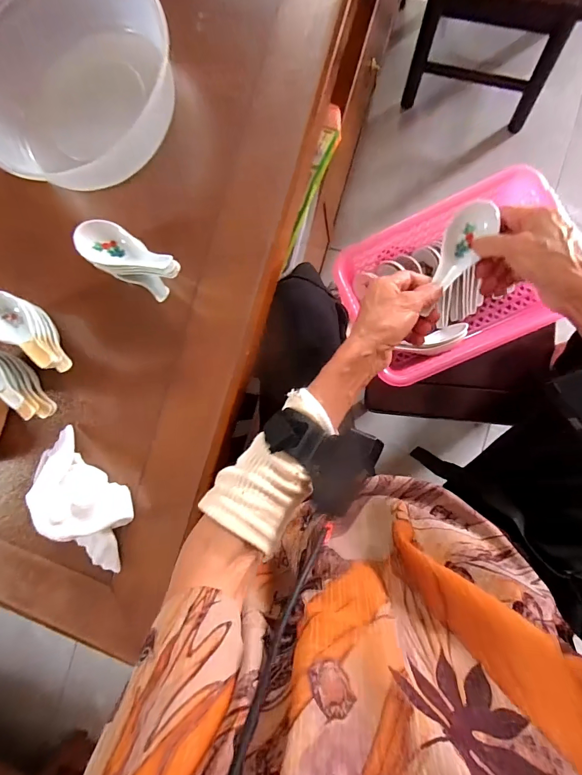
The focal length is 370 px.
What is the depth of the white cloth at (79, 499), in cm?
39.2
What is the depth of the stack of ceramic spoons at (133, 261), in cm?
39.4
